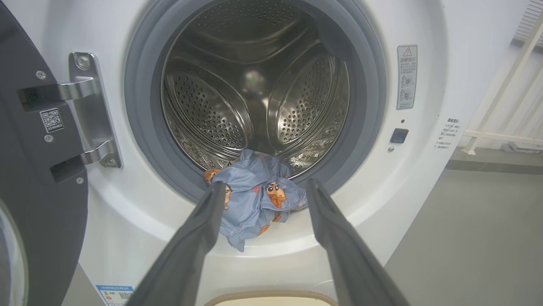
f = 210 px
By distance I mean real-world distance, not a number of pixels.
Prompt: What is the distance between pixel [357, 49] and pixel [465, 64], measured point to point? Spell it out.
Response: Fourteen centimetres

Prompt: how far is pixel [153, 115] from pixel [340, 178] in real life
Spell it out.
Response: Twenty-eight centimetres

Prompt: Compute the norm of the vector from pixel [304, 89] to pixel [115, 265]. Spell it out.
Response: Sixty centimetres

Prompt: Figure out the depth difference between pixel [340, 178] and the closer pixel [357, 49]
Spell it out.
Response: Nine centimetres

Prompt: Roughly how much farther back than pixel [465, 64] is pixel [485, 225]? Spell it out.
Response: Sixty-three centimetres

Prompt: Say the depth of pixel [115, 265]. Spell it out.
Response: Thirty-five centimetres

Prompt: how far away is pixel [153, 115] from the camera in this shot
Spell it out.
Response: Twenty-six centimetres

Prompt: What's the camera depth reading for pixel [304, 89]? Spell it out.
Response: Sixty-one centimetres

